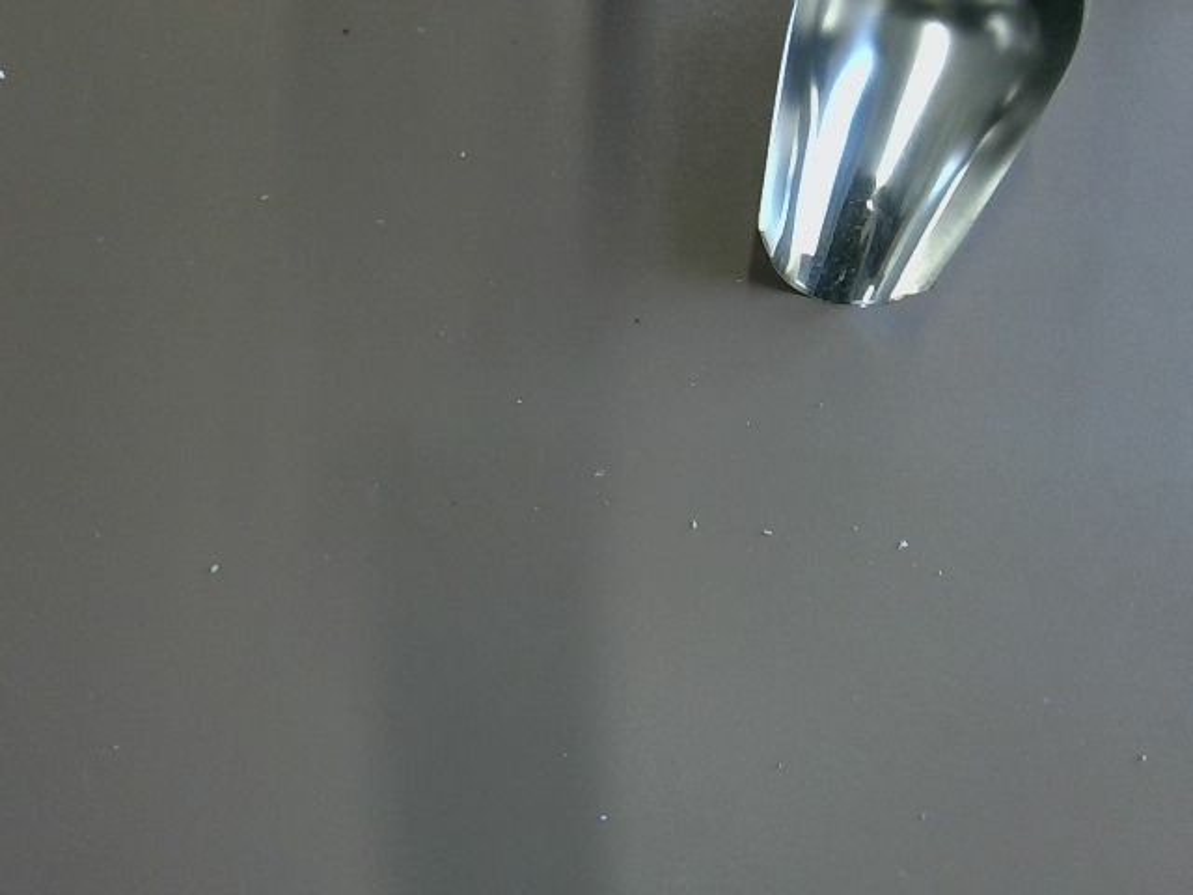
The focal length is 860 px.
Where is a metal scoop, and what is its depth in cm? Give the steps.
Location: (914, 131)
Edge pixels: (772, 122), (1013, 160)
Size in pixels = √((1013 - 772)² + (160 - 122)²) = 244 px
Actual size ≈ 8.8 cm
Depth = focal length · actual size / size in pixels = 860 · 8.8 / 244 = 31.0 cm
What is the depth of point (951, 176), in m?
0.313
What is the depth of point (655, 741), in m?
0.344
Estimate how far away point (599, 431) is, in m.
0.344
